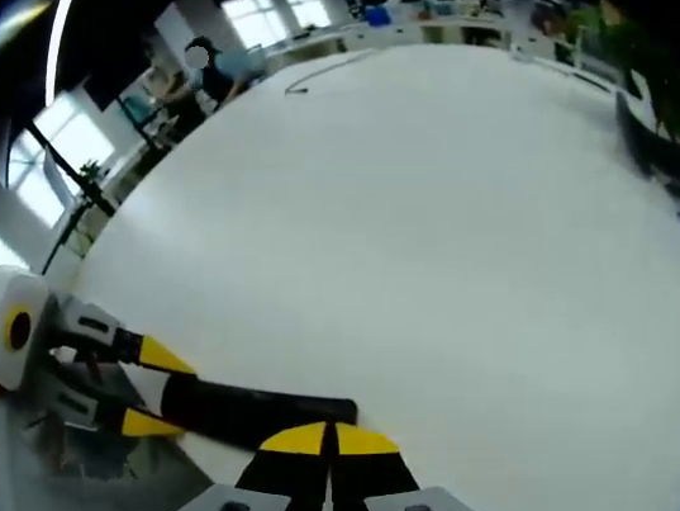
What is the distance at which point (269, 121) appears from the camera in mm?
489

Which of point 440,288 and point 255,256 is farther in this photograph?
point 255,256

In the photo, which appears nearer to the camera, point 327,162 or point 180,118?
point 327,162

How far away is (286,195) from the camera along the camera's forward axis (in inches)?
11.03

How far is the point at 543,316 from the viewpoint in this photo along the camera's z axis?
129mm

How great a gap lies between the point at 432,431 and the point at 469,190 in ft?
0.62

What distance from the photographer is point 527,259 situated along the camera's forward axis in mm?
155

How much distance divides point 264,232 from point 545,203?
26.1cm

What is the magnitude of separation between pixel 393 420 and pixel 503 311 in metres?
0.09

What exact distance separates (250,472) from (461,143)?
31.5 cm

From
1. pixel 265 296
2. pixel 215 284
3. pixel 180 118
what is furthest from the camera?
pixel 180 118

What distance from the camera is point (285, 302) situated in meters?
0.19

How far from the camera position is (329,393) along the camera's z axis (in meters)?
0.14

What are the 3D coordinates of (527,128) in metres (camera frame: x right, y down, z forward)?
(0.235, -0.171, 0.251)

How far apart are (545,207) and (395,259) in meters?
0.14

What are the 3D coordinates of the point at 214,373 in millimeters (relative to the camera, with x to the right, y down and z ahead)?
(-95, 87, 172)

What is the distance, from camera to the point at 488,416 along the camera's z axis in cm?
10.7

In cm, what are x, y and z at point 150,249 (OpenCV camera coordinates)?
(-28.6, -2.0, 33.4)

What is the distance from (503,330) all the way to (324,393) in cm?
11.4

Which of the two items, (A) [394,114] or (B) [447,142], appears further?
(A) [394,114]

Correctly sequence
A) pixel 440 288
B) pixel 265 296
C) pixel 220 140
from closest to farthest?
pixel 440 288 → pixel 265 296 → pixel 220 140

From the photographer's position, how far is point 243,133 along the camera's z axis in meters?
0.49

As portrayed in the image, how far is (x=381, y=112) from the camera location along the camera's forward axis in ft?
1.16
